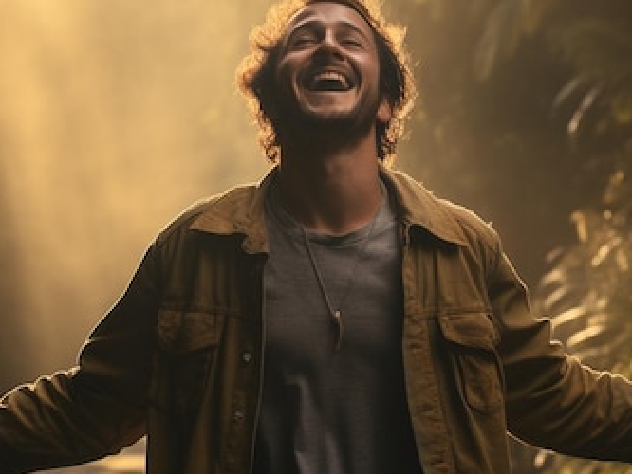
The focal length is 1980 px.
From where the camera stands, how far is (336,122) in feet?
14.1

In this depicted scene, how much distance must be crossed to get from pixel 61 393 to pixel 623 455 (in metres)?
1.26

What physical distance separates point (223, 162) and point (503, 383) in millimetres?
75778

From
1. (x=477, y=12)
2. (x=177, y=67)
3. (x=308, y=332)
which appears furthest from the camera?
(x=177, y=67)

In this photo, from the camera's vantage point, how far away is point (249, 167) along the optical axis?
7185 centimetres

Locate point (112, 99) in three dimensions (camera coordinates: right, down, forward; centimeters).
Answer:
(-693, -469, 6752)

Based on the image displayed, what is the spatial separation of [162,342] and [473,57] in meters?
14.3

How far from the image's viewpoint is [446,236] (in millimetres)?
4273

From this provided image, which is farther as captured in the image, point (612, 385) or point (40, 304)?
point (40, 304)

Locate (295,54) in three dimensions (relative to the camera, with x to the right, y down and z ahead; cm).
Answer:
(-5, -40, 434)

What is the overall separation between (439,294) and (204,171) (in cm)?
7532

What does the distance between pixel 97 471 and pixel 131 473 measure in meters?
0.41

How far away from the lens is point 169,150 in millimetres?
74418

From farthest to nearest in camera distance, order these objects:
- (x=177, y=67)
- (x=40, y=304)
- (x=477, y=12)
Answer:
1. (x=177, y=67)
2. (x=40, y=304)
3. (x=477, y=12)

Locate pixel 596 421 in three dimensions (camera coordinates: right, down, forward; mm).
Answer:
(625, 412, 4412)

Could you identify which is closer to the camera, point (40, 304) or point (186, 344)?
point (186, 344)

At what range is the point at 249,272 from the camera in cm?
418

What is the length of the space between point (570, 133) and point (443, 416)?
11193 millimetres

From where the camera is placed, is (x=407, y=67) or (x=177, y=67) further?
(x=177, y=67)

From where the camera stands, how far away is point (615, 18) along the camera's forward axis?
595 inches

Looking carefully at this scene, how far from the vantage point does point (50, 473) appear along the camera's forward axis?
21.8m

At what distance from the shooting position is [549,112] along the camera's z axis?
17300 mm

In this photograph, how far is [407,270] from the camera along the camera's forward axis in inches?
164
